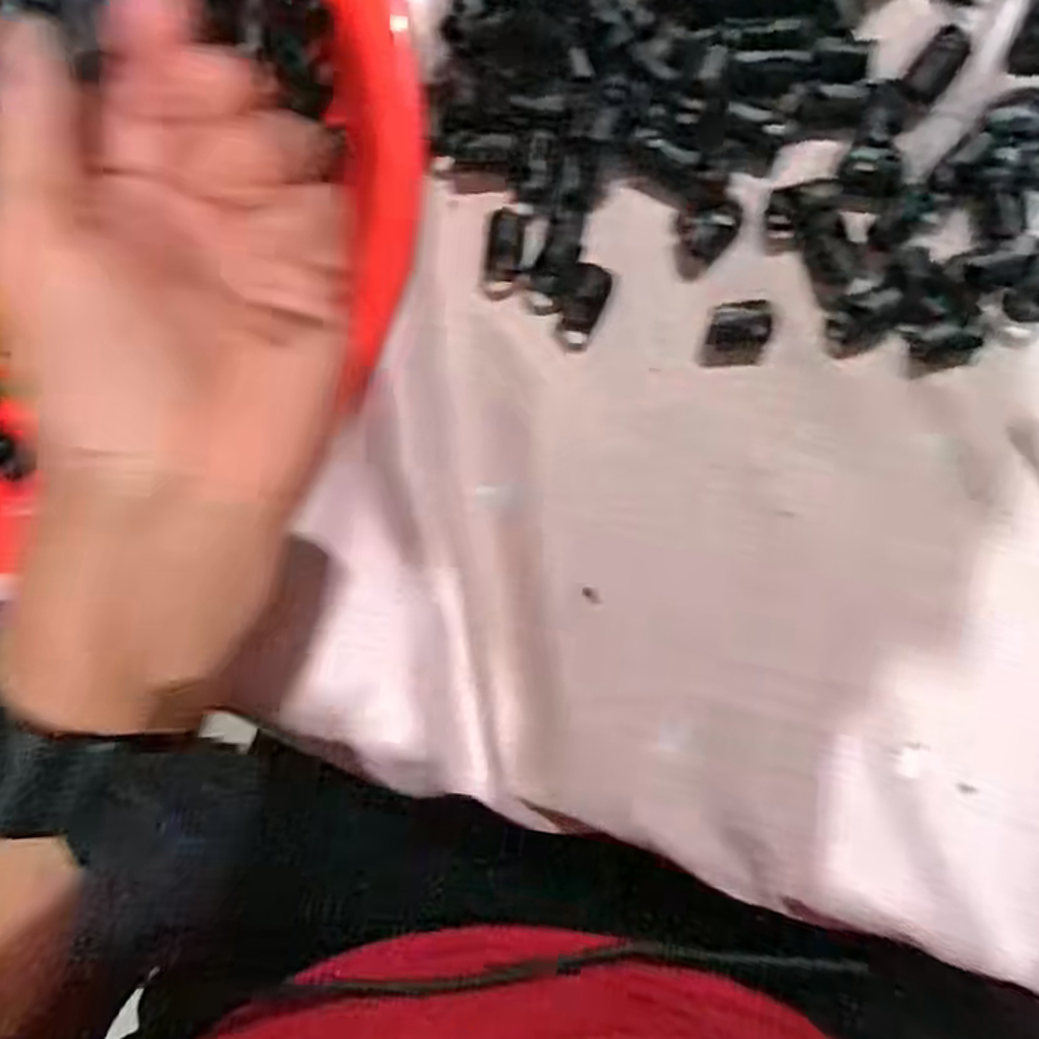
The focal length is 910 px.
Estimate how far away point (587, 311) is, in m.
0.289
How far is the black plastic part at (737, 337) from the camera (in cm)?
28.5
